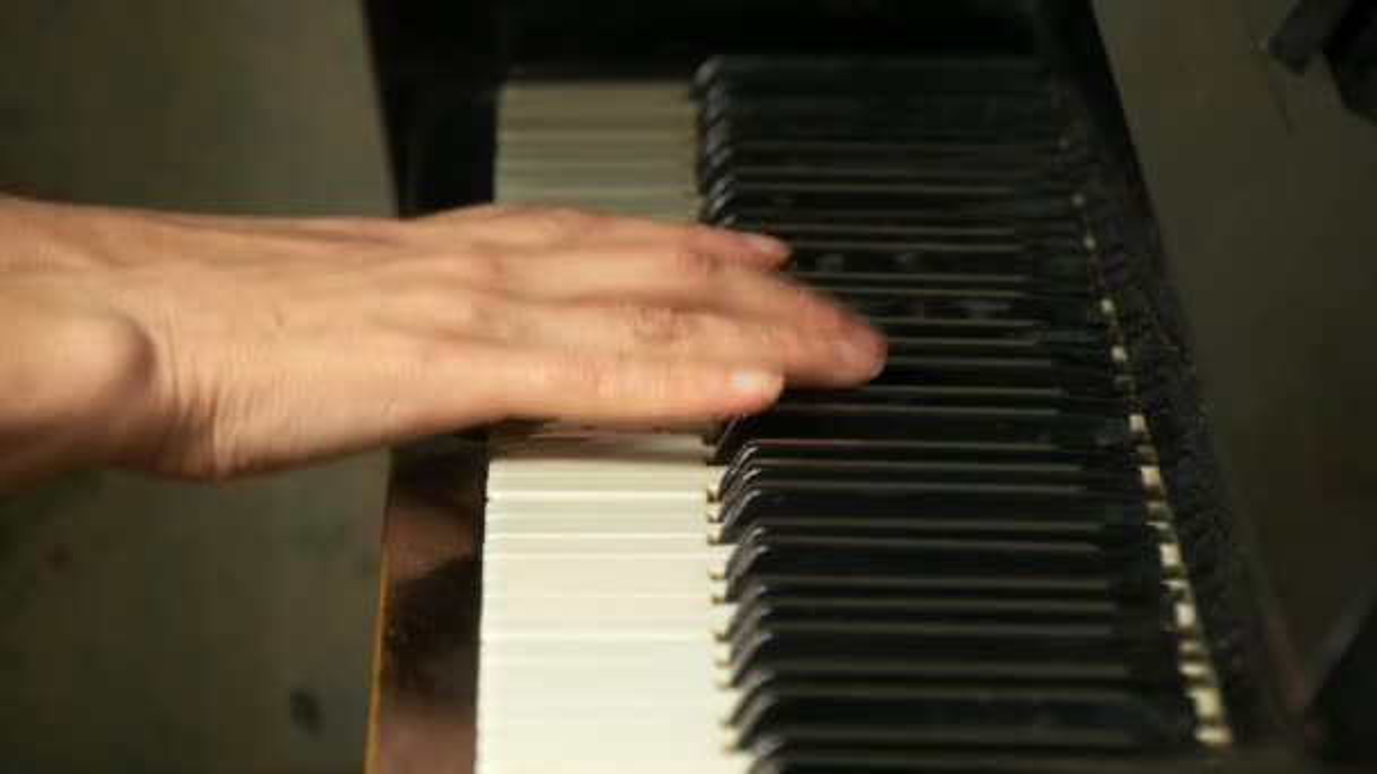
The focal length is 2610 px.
How far away from the viewer does the black piano key located at (x=968, y=709) sit? Report lengths in centimetres.
52cm
Distance of the point at (x=1040, y=150) from the lens? Report lengths in centimetres.
65cm
Which is more close to camera, the white piano key located at (x=608, y=546) or the point at (x=710, y=71)?
The white piano key located at (x=608, y=546)
At what distance from the camera does the worn black key located at (x=943, y=609) appear? Report lengths in centimetres.
54cm
Estimate, in the real 3D scene, the distance from the worn black key located at (x=943, y=609) to the white piano key located at (x=608, y=546). Report lengths in centimetres.
7cm
Can you measure the black piano key located at (x=968, y=709) to the point at (x=1020, y=123)? Report lengths in centimetres.
20cm
Calculate the distance from the point at (x=1040, y=150) to the point at (x=710, y=71). Report lengths in centimetres.
9cm
